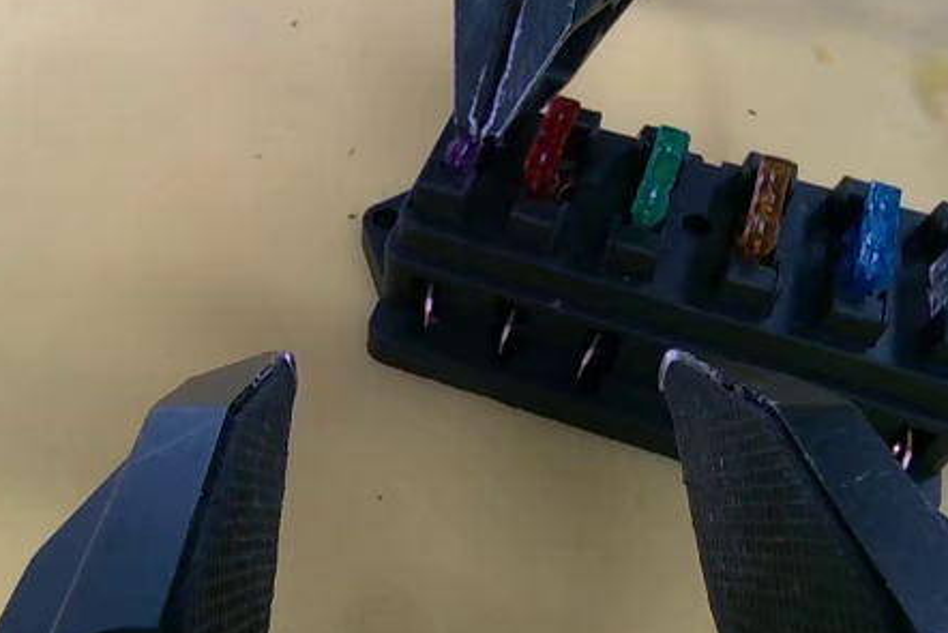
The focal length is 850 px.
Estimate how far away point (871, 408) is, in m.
0.127
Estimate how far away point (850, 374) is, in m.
0.127
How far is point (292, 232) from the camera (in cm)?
16.3
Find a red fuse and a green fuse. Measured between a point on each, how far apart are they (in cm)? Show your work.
Red fuse: at (558, 116), depth ~ 12.9 cm
Green fuse: at (672, 142), depth ~ 13.1 cm
Difference across the image ~ 1.8 cm
Depth difference = 13.1 - 12.9 = 0.2 cm
Straight-line distance = sqrt(difference across the image**2 + depth difference**2) = sqrt(1.8**2 + 0.2**2) = 1.8 cm
